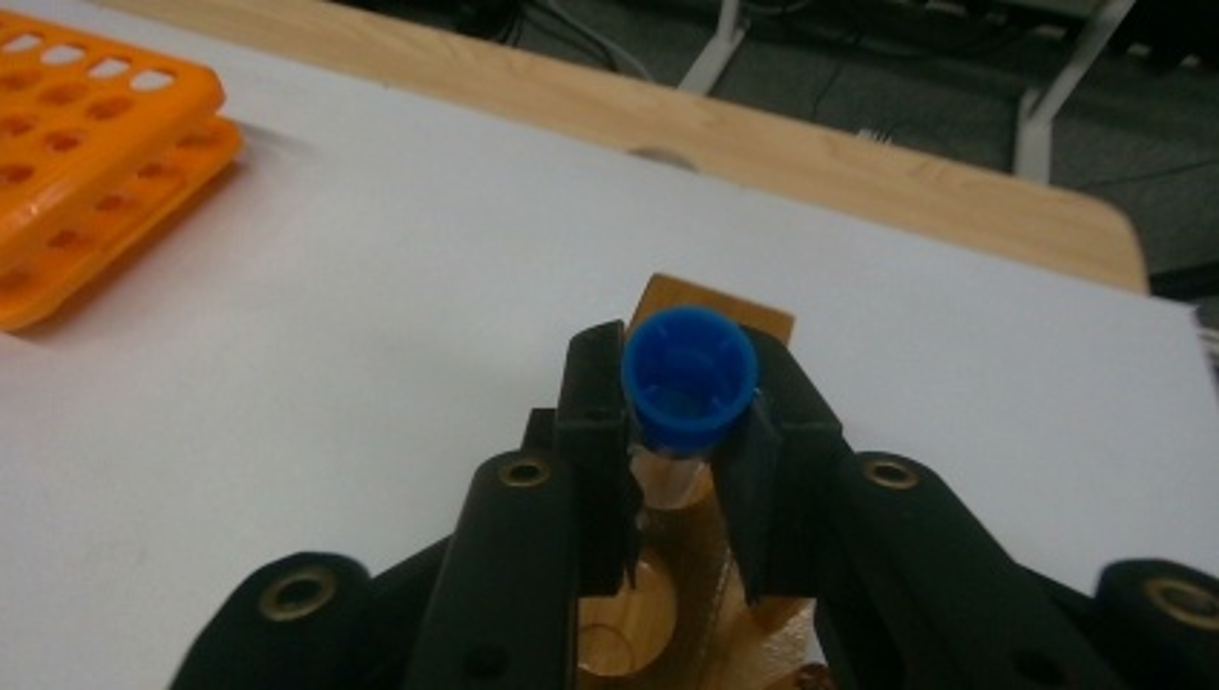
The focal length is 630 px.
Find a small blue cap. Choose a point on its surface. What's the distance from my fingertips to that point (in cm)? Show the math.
Where the fingertips would meet: at (657, 380), depth ≈ 11.2 cm
Small blue cap: at (705, 337), depth ≈ 8.0 cm
Forward = object depth - fingertip depth = 8.0 - 11.2 = -3.2 cm
Right of the fingertips ≈ 0.4 cm
Down from the fingertips ≈ -0.7 cm
Total distance = sqrt(forward^2 + right^2 + down^2) = sqrt((-3.2)^2 + 0.4^2 + (-0.7)^2) = 3.3 cm
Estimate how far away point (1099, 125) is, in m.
1.45
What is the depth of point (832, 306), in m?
0.26
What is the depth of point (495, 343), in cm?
24.0
